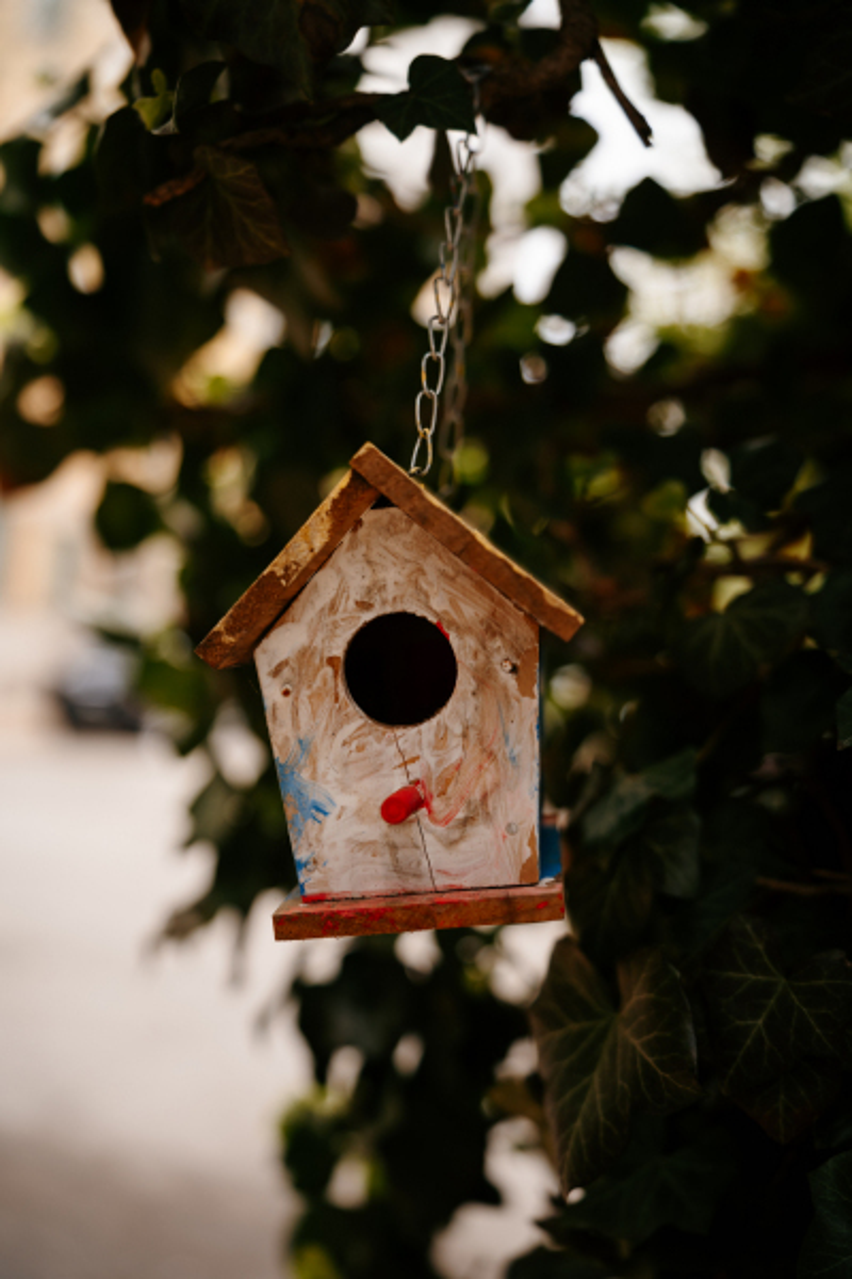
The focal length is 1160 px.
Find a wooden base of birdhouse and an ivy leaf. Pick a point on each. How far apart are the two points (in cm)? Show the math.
Wooden base of birdhouse: at (416, 911), depth ~ 37.9 cm
Ivy leaf: at (610, 1054), depth ~ 38.6 cm
Gap in the image plane ~ 8.1 cm
Depth gap = 38.6 - 37.9 = 0.7 cm
Straight-line distance = sqrt(gap in the image plane**2 + depth gap**2) = sqrt(8.1**2 + 0.7**2) = 8.1 cm
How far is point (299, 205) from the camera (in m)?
0.46
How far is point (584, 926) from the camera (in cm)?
42.7
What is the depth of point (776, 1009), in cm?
36.8
